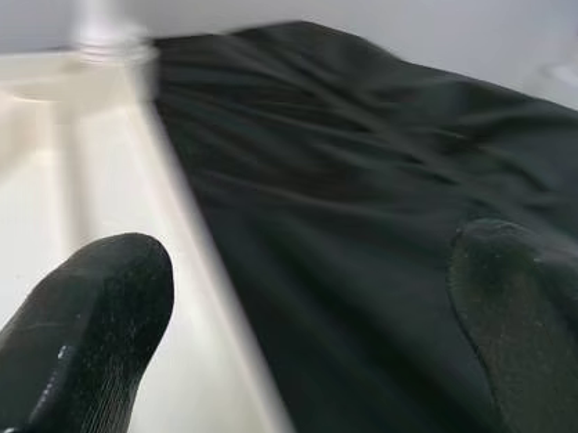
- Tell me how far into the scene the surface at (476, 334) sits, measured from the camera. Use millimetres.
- 95 millimetres
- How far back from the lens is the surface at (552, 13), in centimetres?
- 90.4 centimetres
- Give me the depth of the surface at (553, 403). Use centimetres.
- 7.1 centimetres
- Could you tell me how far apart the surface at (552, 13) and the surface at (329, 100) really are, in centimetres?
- 64.5 centimetres
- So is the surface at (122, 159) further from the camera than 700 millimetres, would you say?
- No
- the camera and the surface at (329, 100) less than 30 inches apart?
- Yes
